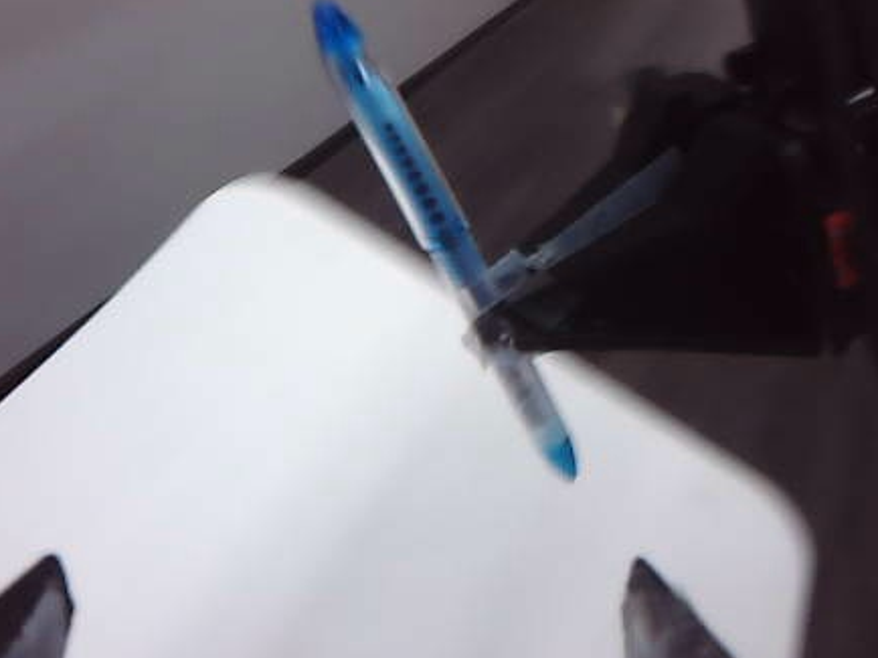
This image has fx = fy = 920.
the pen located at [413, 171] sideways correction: right 0.4 cm
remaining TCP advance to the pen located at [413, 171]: 12.0 cm
